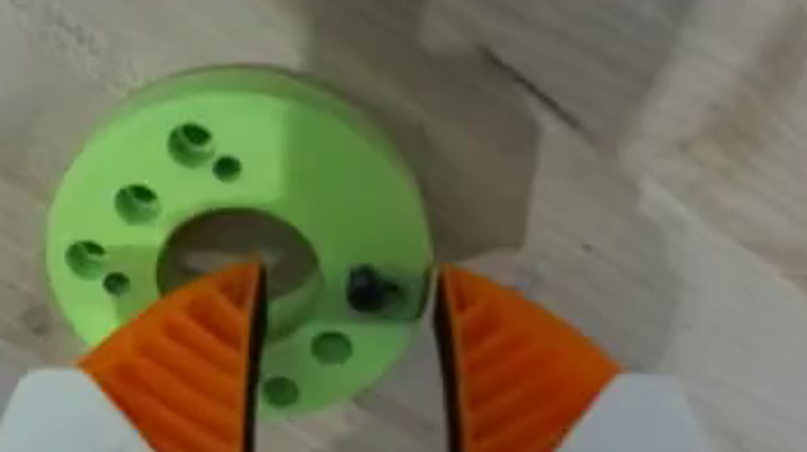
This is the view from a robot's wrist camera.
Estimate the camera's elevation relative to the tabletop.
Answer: The camera is at 18.1 centimetres.
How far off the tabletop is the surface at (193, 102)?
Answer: It's 1.9 centimetres up.
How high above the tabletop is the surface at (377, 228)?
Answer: It's 1.9 centimetres up.
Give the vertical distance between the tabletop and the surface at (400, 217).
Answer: It's 1.9 centimetres up.
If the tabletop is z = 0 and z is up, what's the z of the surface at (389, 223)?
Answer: It's 1.8 centimetres up.
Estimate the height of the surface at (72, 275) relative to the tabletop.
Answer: It's 2.0 centimetres up.
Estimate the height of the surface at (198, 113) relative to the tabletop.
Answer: It's 1.9 centimetres up.
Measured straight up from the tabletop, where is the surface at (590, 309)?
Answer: It's 0.0 centimetres up.
